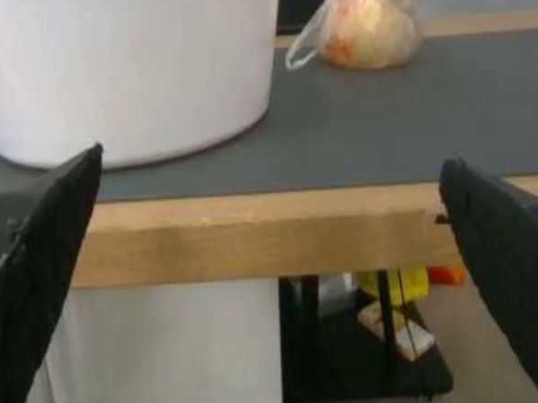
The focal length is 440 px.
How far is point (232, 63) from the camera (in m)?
0.240
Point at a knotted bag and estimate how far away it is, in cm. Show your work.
Pixel: (367, 20)
Edge pixels: (319, 7), (409, 58)
Apparent size = sqrt((409 - 319)^2 + (58 - 7)^2) = 103 px
Real size ≈ 9.3 cm
Distance = focal length * real size / apparent size = 440 * 9.3 / 103 = 39.7 cm
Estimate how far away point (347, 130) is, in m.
0.266
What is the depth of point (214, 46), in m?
0.228
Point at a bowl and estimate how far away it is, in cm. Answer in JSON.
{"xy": [109, 27], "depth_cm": 20.4}
